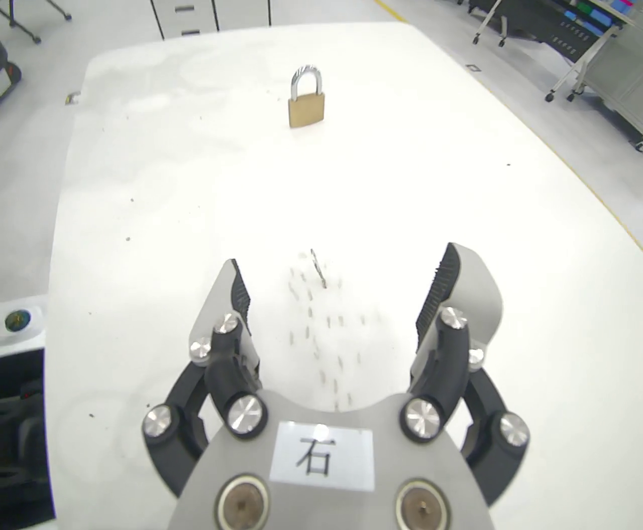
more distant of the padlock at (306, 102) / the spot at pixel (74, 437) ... The padlock at (306, 102).
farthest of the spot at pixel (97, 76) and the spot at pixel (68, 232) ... The spot at pixel (97, 76).
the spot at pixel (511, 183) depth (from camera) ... 269 mm.
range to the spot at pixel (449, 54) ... 2120 mm.
